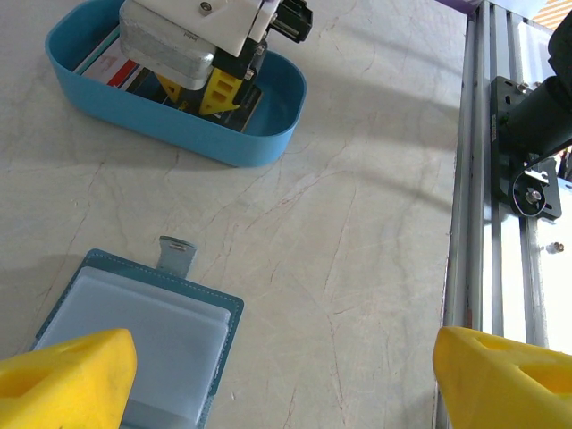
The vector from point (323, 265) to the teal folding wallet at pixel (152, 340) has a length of 12.6cm.
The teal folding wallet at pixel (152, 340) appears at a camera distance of 20.0cm.
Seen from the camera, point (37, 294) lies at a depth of 20.6cm.
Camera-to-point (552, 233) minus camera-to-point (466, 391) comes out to 25.9cm.
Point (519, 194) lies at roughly 33.9cm from the camera.
